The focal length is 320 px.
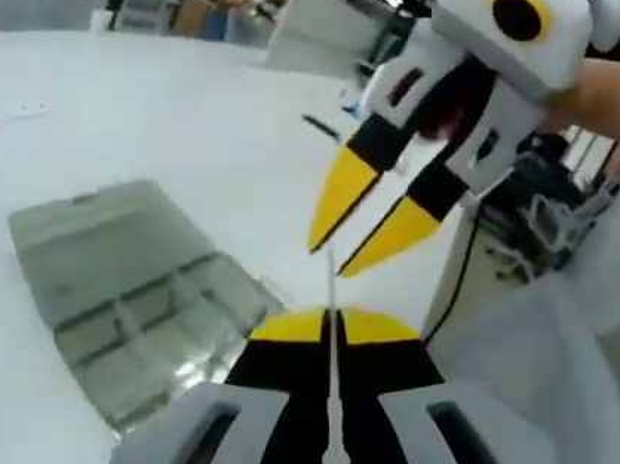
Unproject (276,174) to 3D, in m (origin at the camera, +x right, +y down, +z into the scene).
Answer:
(-0.054, -0.091, 0.495)

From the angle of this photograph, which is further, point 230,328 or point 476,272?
point 476,272

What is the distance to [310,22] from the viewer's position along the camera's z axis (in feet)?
3.61

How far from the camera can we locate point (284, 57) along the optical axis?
1117 mm

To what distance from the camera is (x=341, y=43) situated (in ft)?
4.66

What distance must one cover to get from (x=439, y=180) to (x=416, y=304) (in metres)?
0.28

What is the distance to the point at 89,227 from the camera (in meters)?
0.25

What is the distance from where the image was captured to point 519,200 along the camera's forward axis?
8.471 feet

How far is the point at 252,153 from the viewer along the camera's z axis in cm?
51.7

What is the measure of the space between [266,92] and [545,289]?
0.83 meters

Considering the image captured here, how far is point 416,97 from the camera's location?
0.440 feet

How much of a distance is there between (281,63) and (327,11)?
0.34m

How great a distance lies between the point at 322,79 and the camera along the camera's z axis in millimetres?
1383

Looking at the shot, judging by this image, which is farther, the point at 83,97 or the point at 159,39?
the point at 159,39

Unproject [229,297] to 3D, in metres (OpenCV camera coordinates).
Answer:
(-0.071, 0.059, 0.269)

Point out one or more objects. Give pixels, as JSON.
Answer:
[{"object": "divider", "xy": [330, 280]}]

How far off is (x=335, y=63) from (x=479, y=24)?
1.61m

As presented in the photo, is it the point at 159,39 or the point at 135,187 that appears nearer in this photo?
the point at 135,187
